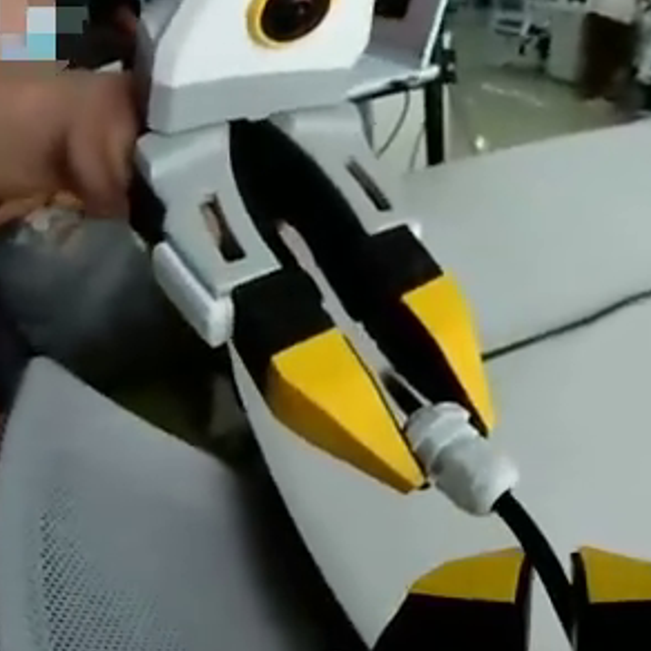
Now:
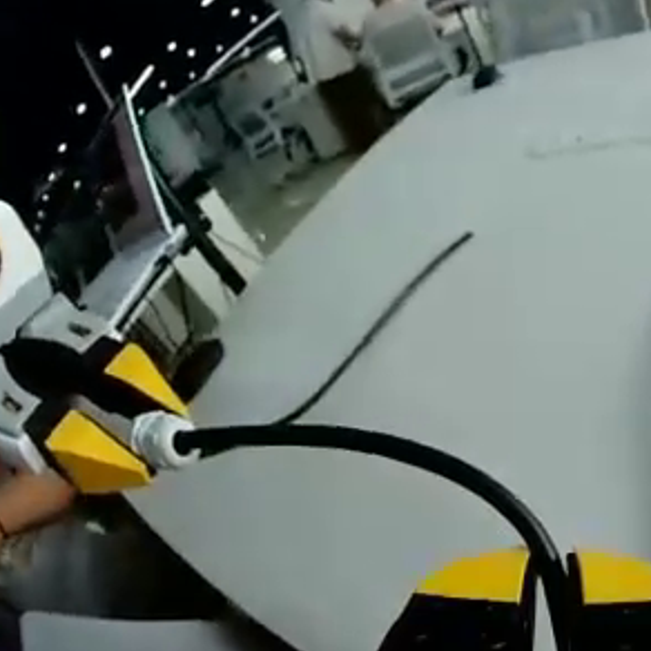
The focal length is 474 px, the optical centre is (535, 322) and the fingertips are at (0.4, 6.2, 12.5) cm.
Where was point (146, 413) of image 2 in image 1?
[451, 409]
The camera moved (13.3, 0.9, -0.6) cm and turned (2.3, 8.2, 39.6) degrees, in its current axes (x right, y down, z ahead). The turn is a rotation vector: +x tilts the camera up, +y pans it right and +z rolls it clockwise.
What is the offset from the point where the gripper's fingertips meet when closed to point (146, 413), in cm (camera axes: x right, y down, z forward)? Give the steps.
In image 1: (451, 409)
Lens distortion: too large to triangulate
Depth by eye: about 14.0 cm
Right of the camera: about -15.6 cm
Down from the camera: about 3.7 cm
From the fingertips = (right, down, depth) - fingertips = (-15.6, 3.7, 14.0) - (0.4, 6.2, 12.5) = (-16.0, -2.5, 1.5) cm
Would the fingertips close on that exact spot? no
